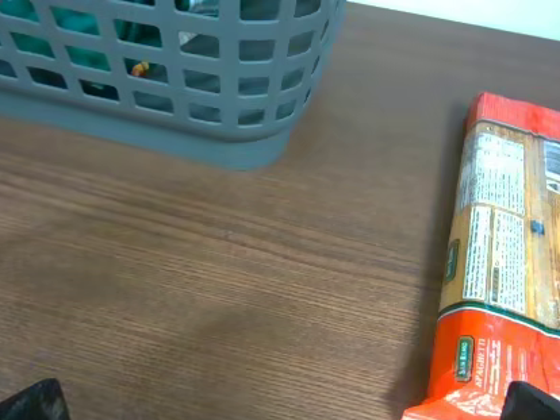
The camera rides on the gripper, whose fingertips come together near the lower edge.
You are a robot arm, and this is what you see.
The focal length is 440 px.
- What is the Euclidean distance from the gripper fingertips to the orange spaghetti packet at (520, 331)?
- 16.6 centimetres
